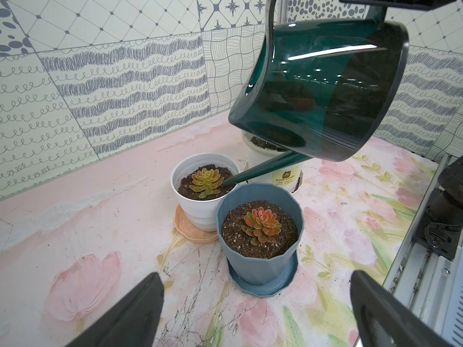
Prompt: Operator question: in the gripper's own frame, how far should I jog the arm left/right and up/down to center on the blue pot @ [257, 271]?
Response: right by 0.1 cm, then down by 16.2 cm

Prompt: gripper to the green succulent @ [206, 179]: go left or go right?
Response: left

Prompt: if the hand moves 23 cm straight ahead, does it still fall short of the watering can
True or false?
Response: false

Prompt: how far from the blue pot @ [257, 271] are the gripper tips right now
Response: approximately 20.8 cm

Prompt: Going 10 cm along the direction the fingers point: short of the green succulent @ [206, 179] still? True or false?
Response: true

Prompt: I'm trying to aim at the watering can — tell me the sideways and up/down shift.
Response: right by 6.0 cm, then up by 5.6 cm

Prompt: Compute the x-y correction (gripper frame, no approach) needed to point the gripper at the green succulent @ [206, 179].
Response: left by 9.4 cm, then down by 9.4 cm

